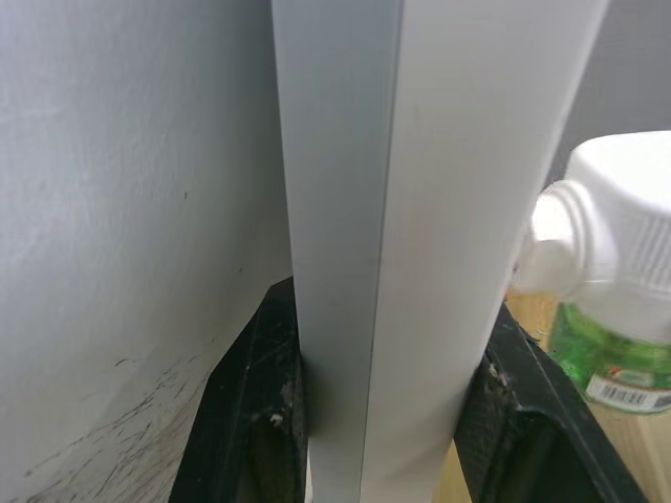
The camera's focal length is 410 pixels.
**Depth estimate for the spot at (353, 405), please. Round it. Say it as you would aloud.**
Seven centimetres

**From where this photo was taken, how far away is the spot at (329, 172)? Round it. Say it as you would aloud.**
Five centimetres

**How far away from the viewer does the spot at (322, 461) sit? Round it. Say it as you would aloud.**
Eight centimetres

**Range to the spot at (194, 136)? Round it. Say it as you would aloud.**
Seven centimetres

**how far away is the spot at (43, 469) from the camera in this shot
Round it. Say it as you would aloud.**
Seven centimetres

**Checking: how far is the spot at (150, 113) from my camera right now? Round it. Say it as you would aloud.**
Seven centimetres

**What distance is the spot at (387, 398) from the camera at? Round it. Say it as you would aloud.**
Seven centimetres

